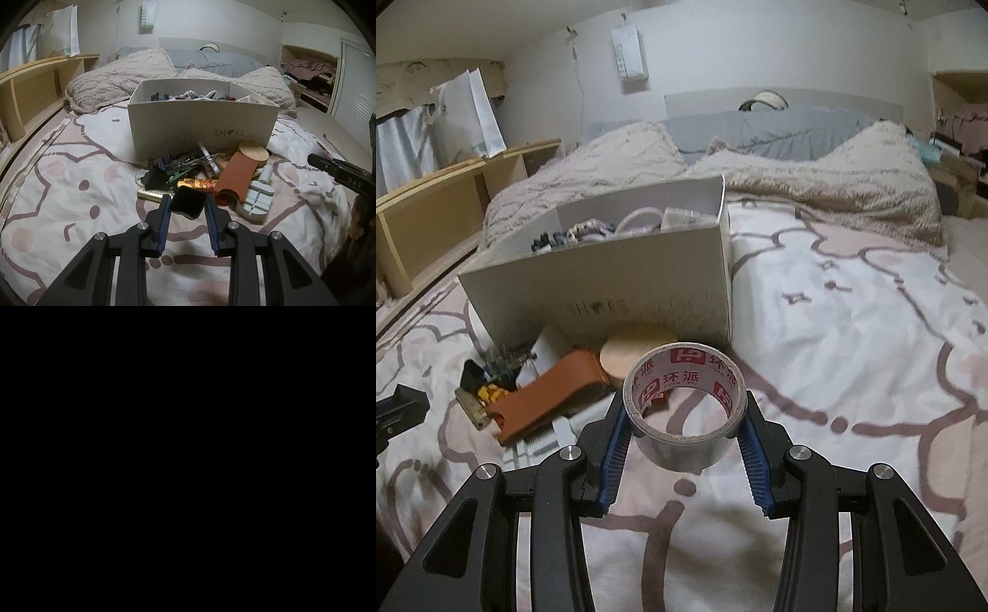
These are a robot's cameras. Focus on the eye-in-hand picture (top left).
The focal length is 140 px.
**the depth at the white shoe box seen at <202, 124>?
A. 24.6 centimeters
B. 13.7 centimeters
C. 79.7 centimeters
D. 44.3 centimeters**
A. 24.6 centimeters

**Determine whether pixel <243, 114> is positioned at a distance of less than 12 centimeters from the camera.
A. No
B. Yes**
A. No

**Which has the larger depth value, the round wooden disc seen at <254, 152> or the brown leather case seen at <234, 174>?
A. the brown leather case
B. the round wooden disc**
B. the round wooden disc

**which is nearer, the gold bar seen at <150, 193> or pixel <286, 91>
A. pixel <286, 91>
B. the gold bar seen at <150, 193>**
B. the gold bar seen at <150, 193>

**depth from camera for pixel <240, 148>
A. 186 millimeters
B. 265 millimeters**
B. 265 millimeters

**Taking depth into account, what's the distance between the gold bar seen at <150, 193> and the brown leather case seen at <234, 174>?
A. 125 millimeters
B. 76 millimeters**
A. 125 millimeters

